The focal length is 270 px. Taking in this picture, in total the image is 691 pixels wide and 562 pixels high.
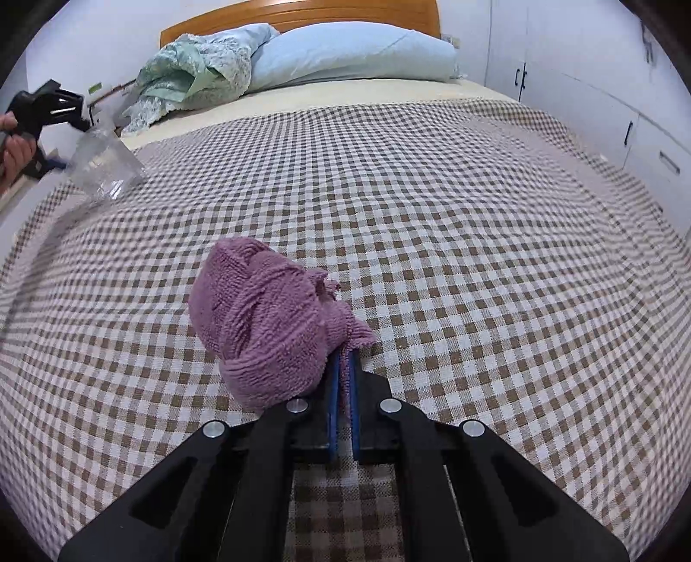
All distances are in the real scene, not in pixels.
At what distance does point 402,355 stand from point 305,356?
5.2 centimetres

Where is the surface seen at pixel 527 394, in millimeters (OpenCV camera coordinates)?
(86, 50, 95)

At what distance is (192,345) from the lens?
116 mm

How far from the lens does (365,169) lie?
0.23m

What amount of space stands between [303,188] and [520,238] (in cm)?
17.9

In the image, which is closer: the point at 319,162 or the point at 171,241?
the point at 171,241

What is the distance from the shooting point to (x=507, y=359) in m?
0.11

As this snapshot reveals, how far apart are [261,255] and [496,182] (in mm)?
240

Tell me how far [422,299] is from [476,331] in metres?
0.03

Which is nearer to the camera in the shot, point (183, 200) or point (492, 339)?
point (492, 339)

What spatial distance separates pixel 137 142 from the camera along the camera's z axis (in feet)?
1.66

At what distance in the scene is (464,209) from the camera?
188 millimetres

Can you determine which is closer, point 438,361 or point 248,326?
point 248,326

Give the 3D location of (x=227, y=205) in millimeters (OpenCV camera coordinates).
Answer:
(-97, -68, 202)

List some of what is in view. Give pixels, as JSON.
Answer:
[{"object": "crumpled green floral quilt", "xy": [189, 73]}, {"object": "orange wooden headboard", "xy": [302, 15]}]

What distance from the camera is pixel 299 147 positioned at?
0.28 m

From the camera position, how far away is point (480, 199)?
0.20m

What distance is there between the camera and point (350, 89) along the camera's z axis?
601mm
